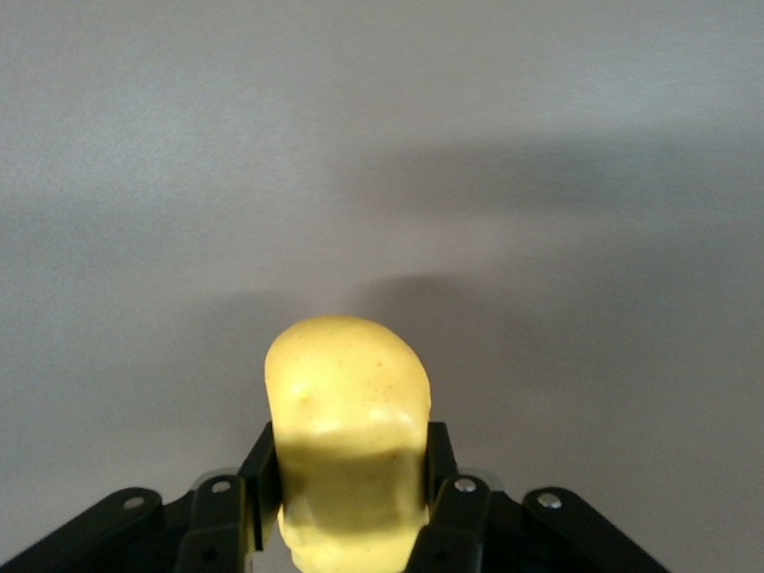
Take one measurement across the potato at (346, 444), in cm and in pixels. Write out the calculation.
Actual size ≈ 4.5 cm
Edges: (273, 444), (426, 444)
Apparent size = 426 - 273 = 153 px
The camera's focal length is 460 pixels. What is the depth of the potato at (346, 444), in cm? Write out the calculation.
Distance = focal length · actual size / apparent size = 460 · 4.5 / 153 = 13.5 cm
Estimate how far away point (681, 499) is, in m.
0.247
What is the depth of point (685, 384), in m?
0.229
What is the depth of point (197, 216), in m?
0.204
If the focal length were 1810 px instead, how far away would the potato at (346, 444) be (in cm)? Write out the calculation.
Distance = focal length · actual size / apparent size = 1810 · 4.5 / 153 = 53.2 cm
